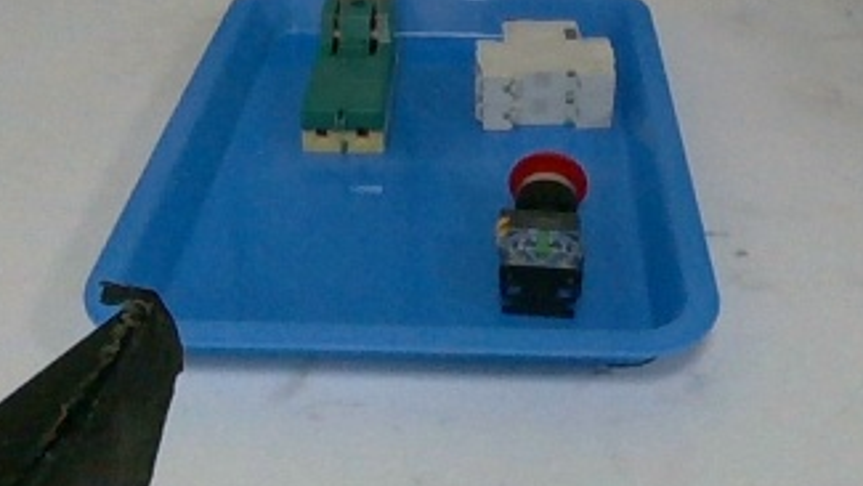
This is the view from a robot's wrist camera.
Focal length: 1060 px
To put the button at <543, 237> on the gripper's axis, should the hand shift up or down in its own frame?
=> down
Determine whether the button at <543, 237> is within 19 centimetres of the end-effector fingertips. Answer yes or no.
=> no
